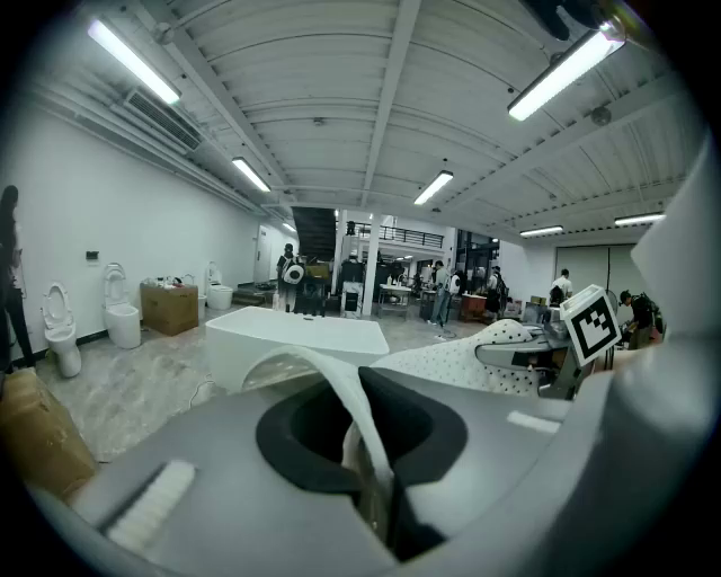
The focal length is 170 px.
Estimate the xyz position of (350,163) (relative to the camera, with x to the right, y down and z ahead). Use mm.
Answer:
(-110, -2198, 2661)

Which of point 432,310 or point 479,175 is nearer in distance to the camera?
point 479,175

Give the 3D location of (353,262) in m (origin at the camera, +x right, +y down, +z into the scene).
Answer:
(-0.111, -0.681, 4.713)

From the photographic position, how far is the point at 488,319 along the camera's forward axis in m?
4.590

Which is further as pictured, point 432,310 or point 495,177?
point 432,310

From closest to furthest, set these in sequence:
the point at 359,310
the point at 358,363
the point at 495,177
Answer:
the point at 358,363, the point at 495,177, the point at 359,310

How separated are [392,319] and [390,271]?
4.494 ft

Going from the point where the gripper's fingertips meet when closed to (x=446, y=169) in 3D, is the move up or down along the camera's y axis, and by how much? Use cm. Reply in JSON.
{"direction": "up", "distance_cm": 206.3}

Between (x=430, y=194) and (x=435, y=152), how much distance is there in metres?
0.811

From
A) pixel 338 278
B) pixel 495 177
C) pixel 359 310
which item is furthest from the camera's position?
pixel 338 278

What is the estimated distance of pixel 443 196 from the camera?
3402mm

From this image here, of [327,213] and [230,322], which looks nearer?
[230,322]

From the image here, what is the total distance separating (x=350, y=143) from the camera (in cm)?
210.6

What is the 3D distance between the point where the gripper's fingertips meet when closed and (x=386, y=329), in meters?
3.686

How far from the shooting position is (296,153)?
2.384m

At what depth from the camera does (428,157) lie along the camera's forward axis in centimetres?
218.0

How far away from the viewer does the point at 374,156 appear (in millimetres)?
2120

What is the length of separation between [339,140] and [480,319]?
5.992 meters

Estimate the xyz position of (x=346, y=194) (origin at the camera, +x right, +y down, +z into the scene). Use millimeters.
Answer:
(-269, -2325, 3977)

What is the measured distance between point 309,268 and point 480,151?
13.682 ft

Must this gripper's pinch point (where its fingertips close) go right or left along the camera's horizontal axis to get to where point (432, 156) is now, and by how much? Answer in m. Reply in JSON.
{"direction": "right", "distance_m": 1.157}

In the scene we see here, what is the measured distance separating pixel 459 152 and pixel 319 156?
2.239m

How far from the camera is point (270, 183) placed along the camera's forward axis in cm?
333.3

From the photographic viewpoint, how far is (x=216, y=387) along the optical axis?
1137 millimetres

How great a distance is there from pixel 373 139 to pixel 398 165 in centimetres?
93.4

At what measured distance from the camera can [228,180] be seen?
297.1 centimetres

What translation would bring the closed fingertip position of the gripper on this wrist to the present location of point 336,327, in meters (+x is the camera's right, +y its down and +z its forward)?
(-0.215, 0.356, 1.538)
